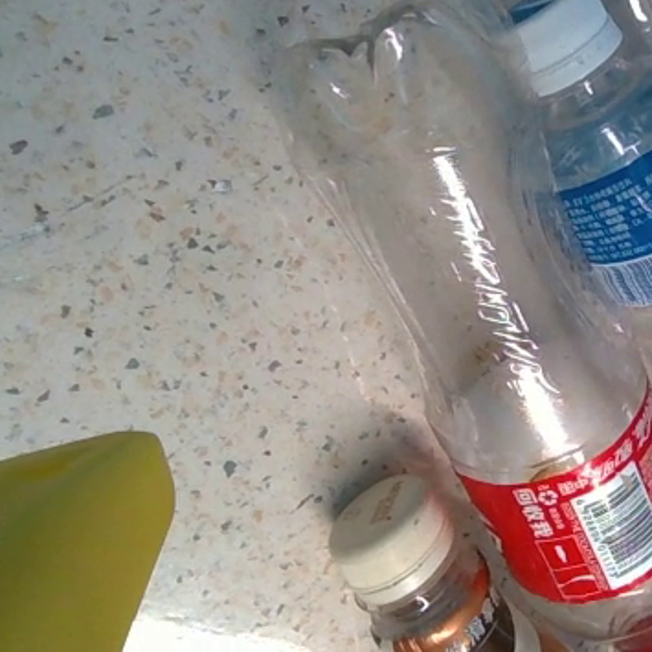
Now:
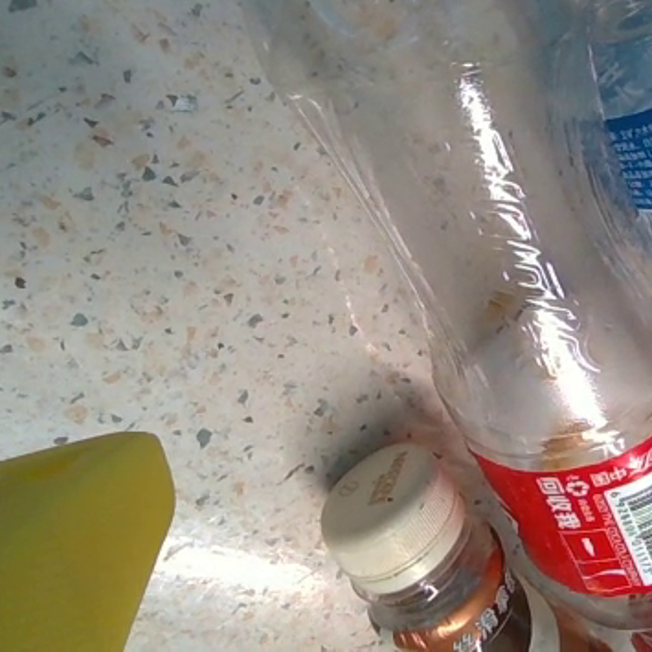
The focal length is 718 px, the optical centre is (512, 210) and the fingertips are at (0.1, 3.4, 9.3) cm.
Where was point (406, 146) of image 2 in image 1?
[400, 215]
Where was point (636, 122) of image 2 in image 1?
[584, 191]
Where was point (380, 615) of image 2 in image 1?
[381, 626]
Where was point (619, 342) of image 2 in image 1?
[576, 368]
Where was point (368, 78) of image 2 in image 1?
[367, 162]
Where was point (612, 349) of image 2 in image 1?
[570, 374]
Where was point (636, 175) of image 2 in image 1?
[588, 235]
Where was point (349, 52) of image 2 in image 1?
[354, 142]
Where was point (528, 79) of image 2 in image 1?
[493, 160]
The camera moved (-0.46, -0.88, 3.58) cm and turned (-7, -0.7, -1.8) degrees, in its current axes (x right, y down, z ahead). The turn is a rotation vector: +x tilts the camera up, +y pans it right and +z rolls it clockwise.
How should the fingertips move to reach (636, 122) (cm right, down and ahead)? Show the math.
Match in image 1: (584, 191)
Lens distortion: small
Without the rotation = (584, 191) rotated by (7, 0.7, 1.8) degrees = (596, 105)
Disparity in x = 596 − 636 = -40 px
Pixels from centre = 596 − 512 = 84 px
Depth = (focal length × move right − pixels from centre × move ahead) / disparity = (718 × (-0.46) − 84 × 3.58) / (-40) = (-330.28 − 300.72) / (-40) = -631 / (-40) = 15.8 cm
Right of the camera = (x − centre x) × depth / focal length = (636 − 512) × 15.8 / 718 = 2.7 cm
Down from the camera = (y − centre y) × depth / focal length = (122 − 210) × 15.8 / 718 = -1.9 cm
From the fingertips = (right, down, depth) − fingertips = (2.7, -1.9, 15.8) − (0.1, 3.4, 9.3) = (2.6, -5.3, 6.5) cm
Between the fingers? no
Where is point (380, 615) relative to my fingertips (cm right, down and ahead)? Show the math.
Match in image 1: (381, 626)
Lens distortion: small
Without the rotation = (381, 626) rotated by (7, 0.7, 1.8) degrees = (387, 512)
Disparity in y = 512 − 615 = -103 px
Pixels from centre = 512 − 210 = 302 px
Depth = (focal length × move down − pixels from centre × move ahead) / disparity = (718 × (-0.88) − 302 × 3.58) / (-103) = (-631.84 − 1081.16) / (-103) = -1713 / (-103) = 16.6 cm
Right of the camera = (x − centre x) × depth / focal length = (380 − 512) × 16.6 / 718 = -3.1 cm
Down from the camera = (y − centre y) × depth / focal length = (615 − 210) × 16.6 / 718 = 9.4 cm
From the fingertips = (right, down, depth) − fingertips = (-3.1, 9.4, 16.6) − (0.1, 3.4, 9.3) = (-3.2, 6.0, 7.3) cm
Between the fingers? no
